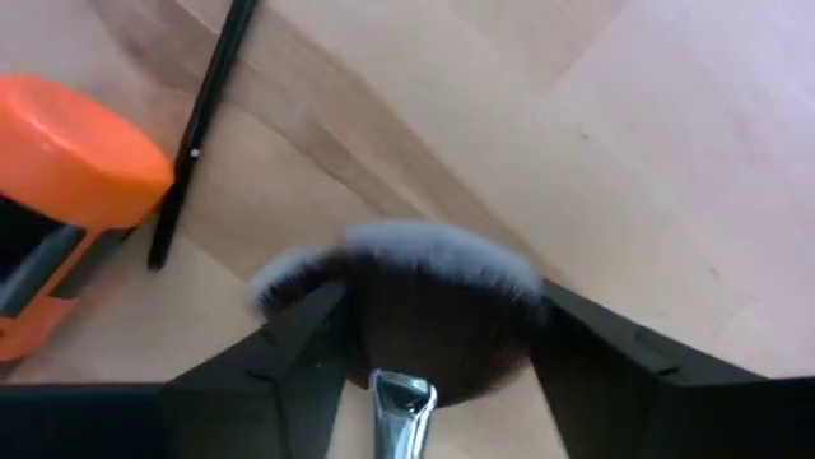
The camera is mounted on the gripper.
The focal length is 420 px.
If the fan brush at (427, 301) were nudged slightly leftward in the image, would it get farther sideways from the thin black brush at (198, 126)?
no

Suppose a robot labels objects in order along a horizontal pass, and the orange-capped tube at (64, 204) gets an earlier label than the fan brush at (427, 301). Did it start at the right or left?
left

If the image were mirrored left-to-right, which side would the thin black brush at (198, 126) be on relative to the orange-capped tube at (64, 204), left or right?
left

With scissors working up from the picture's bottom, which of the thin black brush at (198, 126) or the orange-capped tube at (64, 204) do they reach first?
the orange-capped tube

